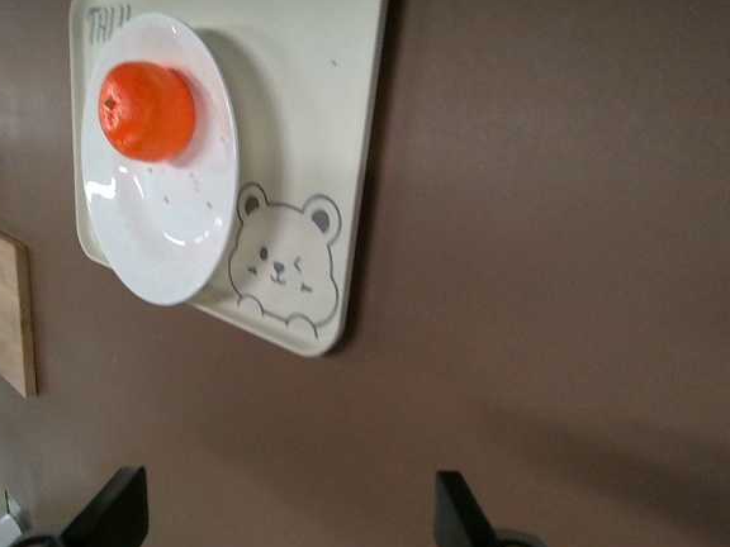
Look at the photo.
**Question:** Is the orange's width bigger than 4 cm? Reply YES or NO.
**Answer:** YES

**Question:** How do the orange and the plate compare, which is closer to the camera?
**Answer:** The orange

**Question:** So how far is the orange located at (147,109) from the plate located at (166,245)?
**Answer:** 13.2 cm

